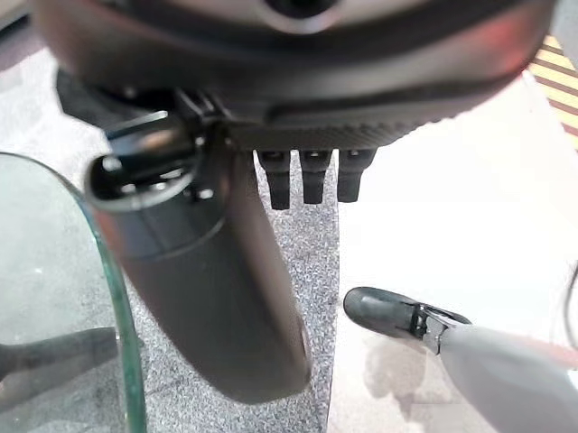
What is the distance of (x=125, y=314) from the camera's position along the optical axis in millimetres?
160

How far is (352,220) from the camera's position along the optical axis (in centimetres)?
55.0

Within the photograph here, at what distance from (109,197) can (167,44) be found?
0.106ft

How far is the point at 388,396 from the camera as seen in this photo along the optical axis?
470 mm

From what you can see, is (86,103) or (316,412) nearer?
(86,103)

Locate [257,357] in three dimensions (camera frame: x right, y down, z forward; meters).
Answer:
(-0.010, 0.044, 0.092)

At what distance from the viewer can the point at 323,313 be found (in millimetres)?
509

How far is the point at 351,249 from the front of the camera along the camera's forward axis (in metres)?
0.54

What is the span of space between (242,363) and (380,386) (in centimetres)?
48.2

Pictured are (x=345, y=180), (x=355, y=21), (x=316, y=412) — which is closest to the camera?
(x=355, y=21)

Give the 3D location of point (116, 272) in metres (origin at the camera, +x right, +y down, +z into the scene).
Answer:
(-0.103, 0.028, 0.164)

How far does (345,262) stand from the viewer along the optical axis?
0.53m

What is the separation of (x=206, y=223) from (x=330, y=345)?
0.49 meters

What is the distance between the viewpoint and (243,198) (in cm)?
7.3

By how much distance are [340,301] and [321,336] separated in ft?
0.24

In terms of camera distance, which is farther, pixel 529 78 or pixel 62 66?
pixel 529 78

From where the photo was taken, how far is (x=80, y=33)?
0.04 meters

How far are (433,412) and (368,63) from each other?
580mm

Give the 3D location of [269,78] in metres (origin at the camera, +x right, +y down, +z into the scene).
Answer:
(-0.003, -0.028, 0.051)

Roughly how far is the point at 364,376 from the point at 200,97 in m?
0.54

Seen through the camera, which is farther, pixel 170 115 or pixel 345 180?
pixel 345 180

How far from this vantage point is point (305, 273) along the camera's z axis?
1.725 feet

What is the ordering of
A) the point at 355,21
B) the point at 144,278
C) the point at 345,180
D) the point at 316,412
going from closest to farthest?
the point at 355,21 → the point at 144,278 → the point at 345,180 → the point at 316,412
